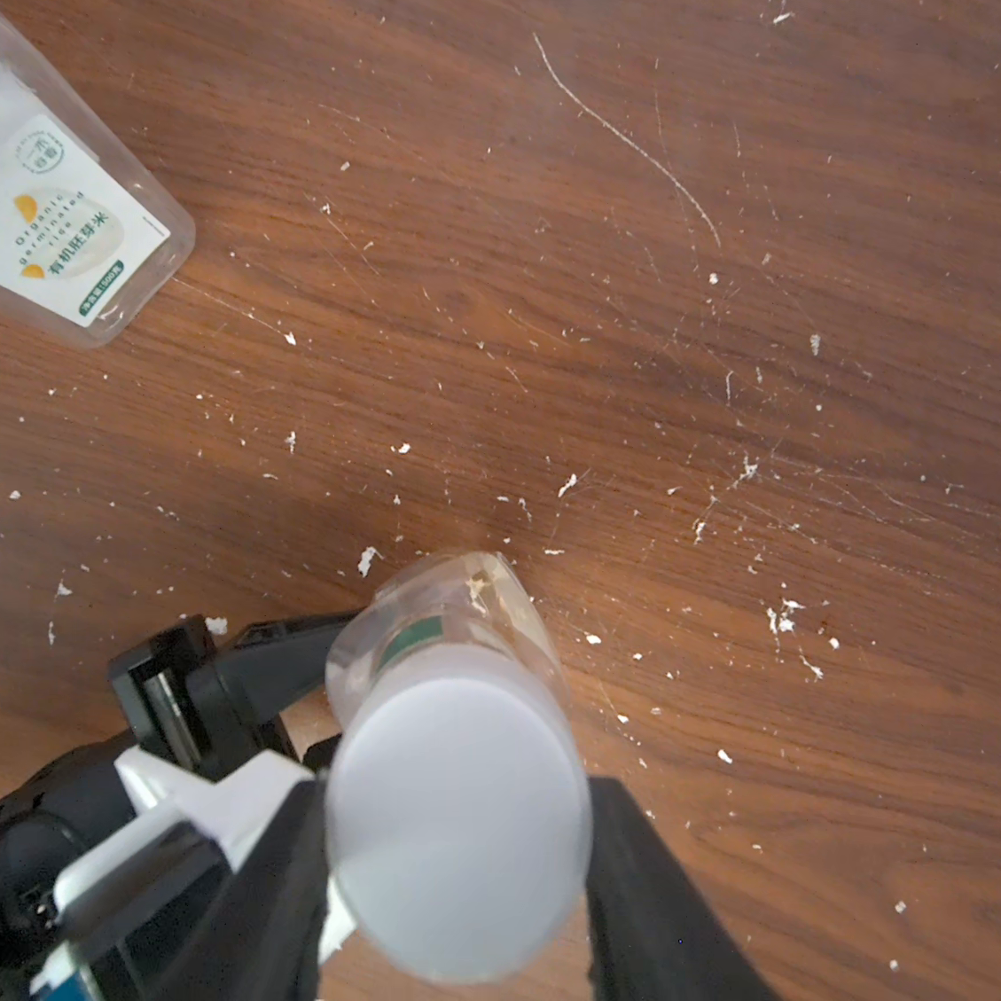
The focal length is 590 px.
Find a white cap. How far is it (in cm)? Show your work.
Pixel: (457, 795)
Edges: (326, 812), (590, 812)
Apparent size = 590 − 326 = 264 px
Physical size ≈ 3.7 cm
Depth = focal length × physical size / apparent size = 590 × 3.7 / 264 = 8.3 cm
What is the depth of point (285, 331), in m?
0.303
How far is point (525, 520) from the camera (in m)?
0.293
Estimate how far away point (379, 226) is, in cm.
30.5
